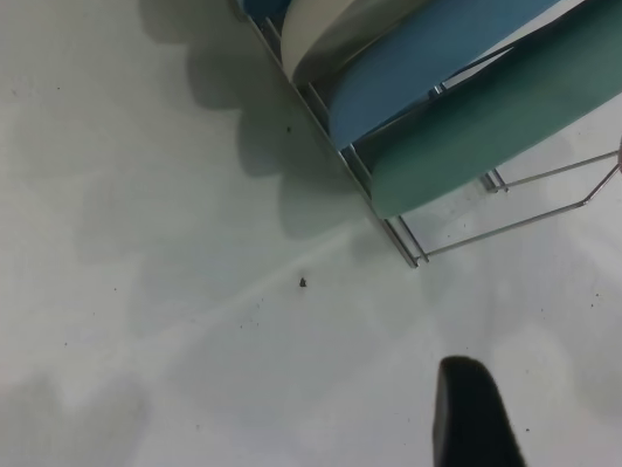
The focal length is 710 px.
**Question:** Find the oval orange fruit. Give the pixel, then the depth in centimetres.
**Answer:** No oval orange fruit visible.

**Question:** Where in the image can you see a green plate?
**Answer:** [506, 121]

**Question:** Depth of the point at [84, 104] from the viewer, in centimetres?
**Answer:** ~29.3 cm.

